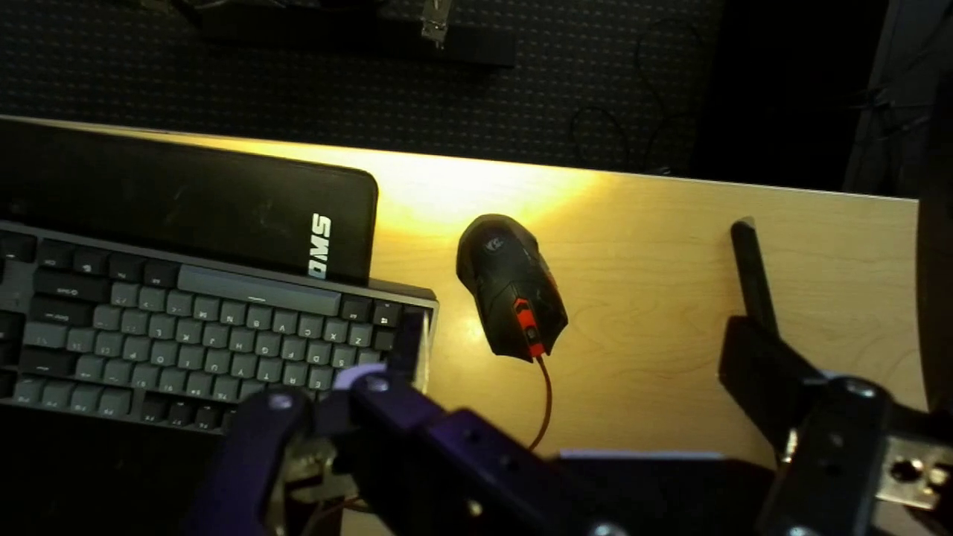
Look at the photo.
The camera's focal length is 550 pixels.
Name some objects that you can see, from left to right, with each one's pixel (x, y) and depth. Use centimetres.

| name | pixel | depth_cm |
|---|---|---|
| gray black keyboard | [93, 328] | 38.7 |
| black computer mouse | [522, 313] | 41.9 |

